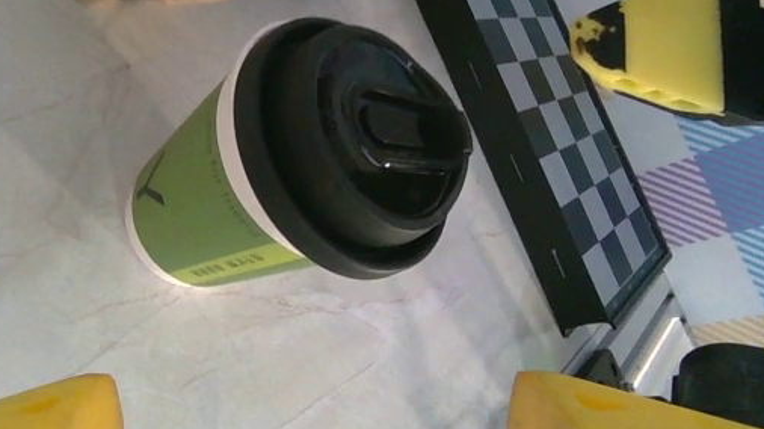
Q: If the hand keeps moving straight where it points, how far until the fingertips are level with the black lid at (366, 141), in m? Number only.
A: 0.095
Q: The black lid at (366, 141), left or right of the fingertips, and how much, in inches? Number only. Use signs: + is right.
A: 0.6
